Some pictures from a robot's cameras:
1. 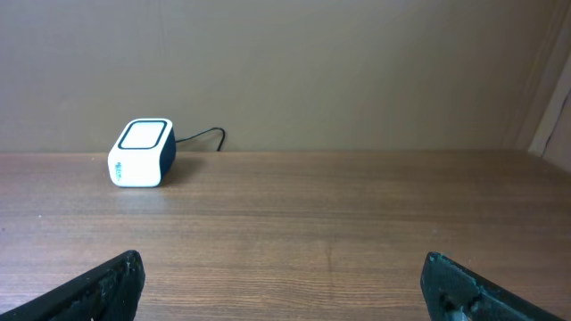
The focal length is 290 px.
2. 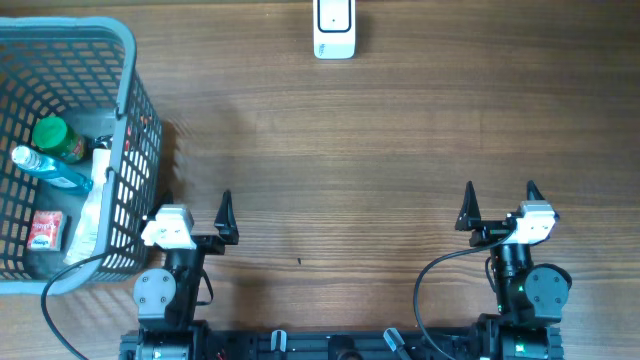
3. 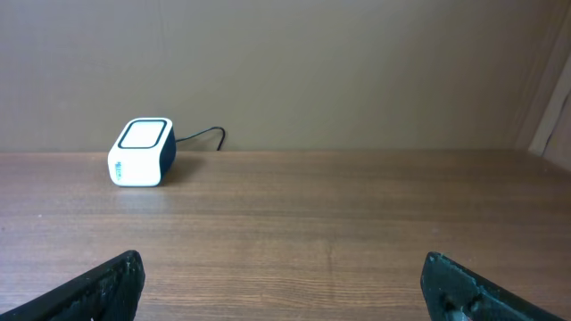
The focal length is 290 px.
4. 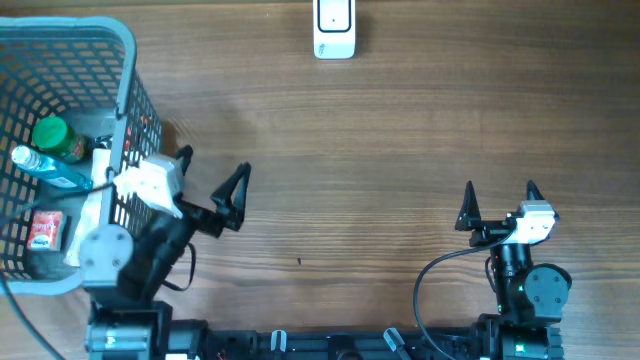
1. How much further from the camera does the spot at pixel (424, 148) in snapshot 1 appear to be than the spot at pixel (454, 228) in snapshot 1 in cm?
24.9 cm
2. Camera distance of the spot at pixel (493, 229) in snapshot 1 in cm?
39.9 cm
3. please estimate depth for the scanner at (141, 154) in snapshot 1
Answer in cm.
48.5 cm
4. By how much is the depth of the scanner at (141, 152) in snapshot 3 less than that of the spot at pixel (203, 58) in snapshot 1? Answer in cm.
8.3 cm
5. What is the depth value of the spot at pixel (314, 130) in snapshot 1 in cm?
63.2 cm
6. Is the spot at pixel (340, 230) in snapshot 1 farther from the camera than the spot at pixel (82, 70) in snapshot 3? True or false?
false
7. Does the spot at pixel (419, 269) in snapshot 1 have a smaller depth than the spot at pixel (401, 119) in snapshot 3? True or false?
true
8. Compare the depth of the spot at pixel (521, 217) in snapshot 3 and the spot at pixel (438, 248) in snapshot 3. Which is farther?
the spot at pixel (521, 217) in snapshot 3
